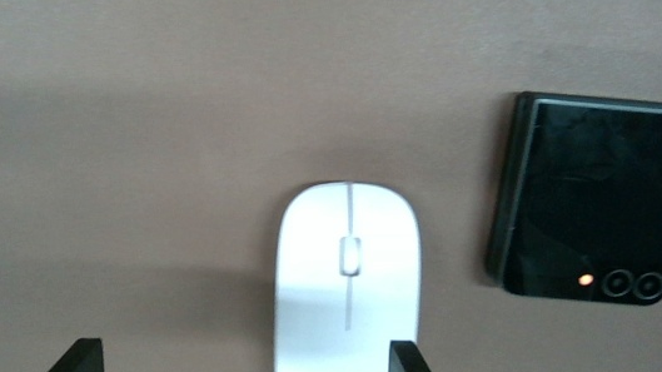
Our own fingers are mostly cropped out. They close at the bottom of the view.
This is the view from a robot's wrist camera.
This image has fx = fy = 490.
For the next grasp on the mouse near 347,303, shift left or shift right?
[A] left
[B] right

B

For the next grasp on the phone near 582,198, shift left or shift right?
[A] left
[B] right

B

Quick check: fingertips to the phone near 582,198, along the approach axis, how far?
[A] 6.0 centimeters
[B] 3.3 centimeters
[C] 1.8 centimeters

B

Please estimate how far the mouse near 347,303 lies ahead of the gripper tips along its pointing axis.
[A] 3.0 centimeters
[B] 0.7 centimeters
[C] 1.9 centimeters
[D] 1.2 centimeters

A

